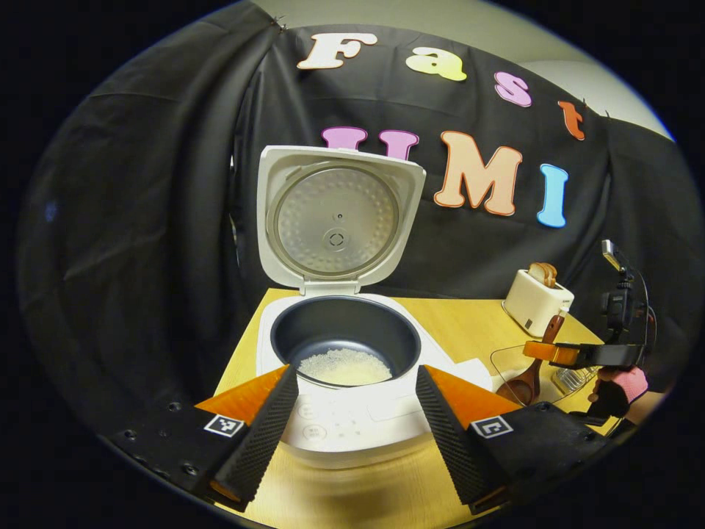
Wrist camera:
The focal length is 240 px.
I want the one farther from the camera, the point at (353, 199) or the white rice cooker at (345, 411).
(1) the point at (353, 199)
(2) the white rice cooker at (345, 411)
1
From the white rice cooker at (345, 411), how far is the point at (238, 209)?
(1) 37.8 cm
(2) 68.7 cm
2
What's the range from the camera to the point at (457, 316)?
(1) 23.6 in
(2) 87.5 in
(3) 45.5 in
1
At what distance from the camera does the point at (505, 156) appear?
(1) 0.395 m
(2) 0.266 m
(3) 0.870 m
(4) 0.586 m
4
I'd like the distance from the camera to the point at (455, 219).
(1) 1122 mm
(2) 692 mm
2
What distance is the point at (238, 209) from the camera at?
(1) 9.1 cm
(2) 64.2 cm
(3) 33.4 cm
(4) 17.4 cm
2
